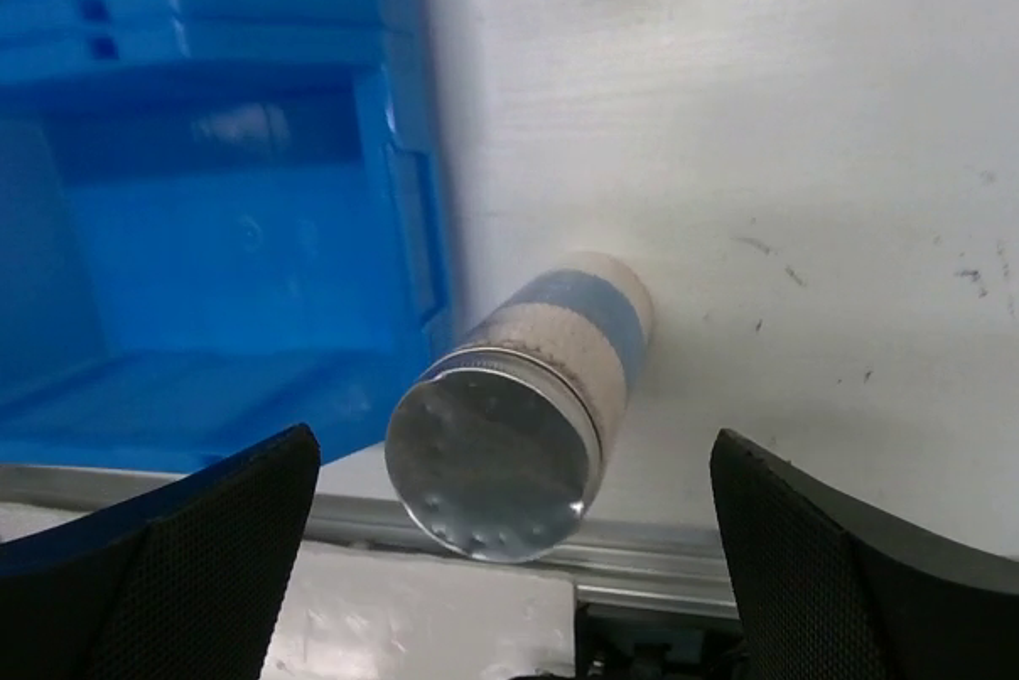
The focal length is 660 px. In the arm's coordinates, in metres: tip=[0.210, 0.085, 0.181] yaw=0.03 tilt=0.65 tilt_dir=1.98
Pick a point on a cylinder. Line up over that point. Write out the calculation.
Cylinder: at (500, 439)
Where the gripper would land: (529, 421)
Offset right in the image ~ -0.007 m
Offset up in the image ~ -0.005 m
Image right, in the arm's axes = (cos(yaw), sin(yaw)) = (cos(0.03), sin(0.03)) = (1.000, 0.030)
Image up, in the arm's axes = (-sin(yaw), cos(yaw)) = (-0.030, 1.000)
Move = offset right * image right + offset up * image up = -0.007 * (1.000, 0.030) + (-0.005) * (-0.030, 1.000) = (-0.007, -0.005) m
Target = tip + move = (0.210, 0.085) + (-0.007, -0.005) = (0.203, 0.080) m
Distance to move = sqrt((-0.007)**2 + (-0.005)**2) = 0.009 m
Lined up already (within 0.02 m)? 0.009 < 0.02, so yes
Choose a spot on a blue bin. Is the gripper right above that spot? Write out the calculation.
Blue bin: at (226, 274)
Where the gripper would land: (529, 421)
Offset right in the image ~ -0.208 m
Offset up in the image ~ 0.006 m
Image right, in the arm's axes = (cos(yaw), sin(yaw)) = (cos(0.03), sin(0.03)) = (1.000, 0.030)
Image up, in the arm's axes = (-sin(yaw), cos(yaw)) = (-0.030, 1.000)
Move = offset right * image right + offset up * image up = -0.208 * (1.000, 0.030) + 0.006 * (-0.030, 1.000) = (-0.208, 0.000) m
Target = tip + move = (0.210, 0.085) + (-0.208, 0.000) = (0.002, 0.085) m
Distance to move = sqrt((-0.208)**2 + 0.000**2) = 0.208 m
Lined up (within 0.02 m)? 0.208 >= 0.02, so no
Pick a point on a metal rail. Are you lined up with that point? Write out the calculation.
Metal rail: at (631, 566)
Where the gripper would land: (529, 421)
Offset right in the image ~ 0.010 m
Offset up in the image ~ -0.141 m
Image right, in the arm's axes = (cos(yaw), sin(yaw)) = (cos(0.03), sin(0.03)) = (1.000, 0.030)
Image up, in the arm's axes = (-sin(yaw), cos(yaw)) = (-0.030, 1.000)
Move = offset right * image right + offset up * image up = 0.010 * (1.000, 0.030) + (-0.141) * (-0.030, 1.000) = (0.014, -0.141) m
Target = tip + move = (0.210, 0.085) + (0.014, -0.141) = (0.224, -0.056) m
Distance to move = sqrt(0.014**2 + (-0.141)**2) = 0.142 m
Lined up (within 0.02 m)? 0.142 >= 0.02, so no
